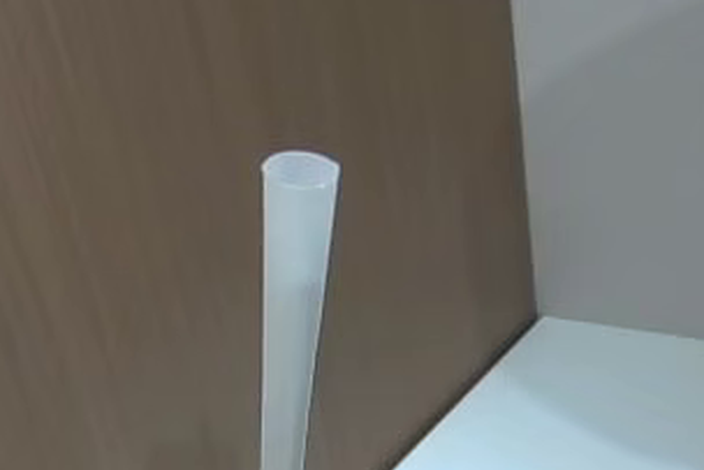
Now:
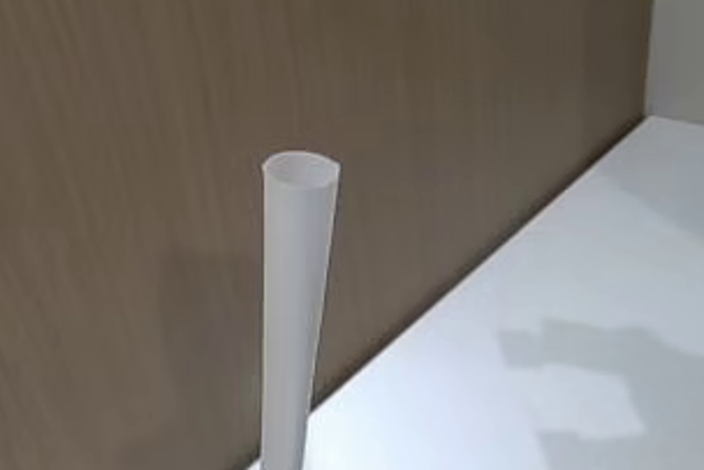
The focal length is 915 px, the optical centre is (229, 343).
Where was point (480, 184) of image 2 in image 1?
[382, 394]
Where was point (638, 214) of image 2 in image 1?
[535, 411]
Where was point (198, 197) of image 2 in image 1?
[99, 434]
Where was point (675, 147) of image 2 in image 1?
[566, 345]
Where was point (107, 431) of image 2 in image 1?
out of view
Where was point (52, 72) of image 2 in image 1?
out of view
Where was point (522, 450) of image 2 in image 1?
out of view
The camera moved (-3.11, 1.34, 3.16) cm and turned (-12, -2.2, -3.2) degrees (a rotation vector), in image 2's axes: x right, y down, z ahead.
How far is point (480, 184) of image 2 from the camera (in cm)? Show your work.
Match in image 1: (382, 394)
Lens distortion: small
Corrected for the turn = (382, 394) rotated by (12, 2.2, 3.2) degrees = (422, 211)
Shift in x = 422 − 480 = -58 px
Pixels from centre = 422 − 229 = 193 px
Depth = (focal length × move right − pixels from centre × move ahead) / shift = (915 × (-3.11) − 193 × 3.16) / (-58) = (-2845.65 − 609.88) / (-58) = -3455.53 / (-58) = 59.6 cm
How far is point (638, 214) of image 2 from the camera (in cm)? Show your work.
Match in image 1: (535, 411)
Lens distortion: small
Corrected for the turn = (535, 411) rotated by (12, 2.2, 3.2) degrees = (577, 237)
Shift in x = 577 − 638 = -61 px
Pixels from centre = 577 − 229 = 348 px
Depth = (focal length × move right − pixels from centre × move ahead) / shift = (915 × (-3.11) − 348 × 3.16) / (-61) = (-2845.65 − 1099.68) / (-61) = -3945.33 / (-61) = 64.7 cm
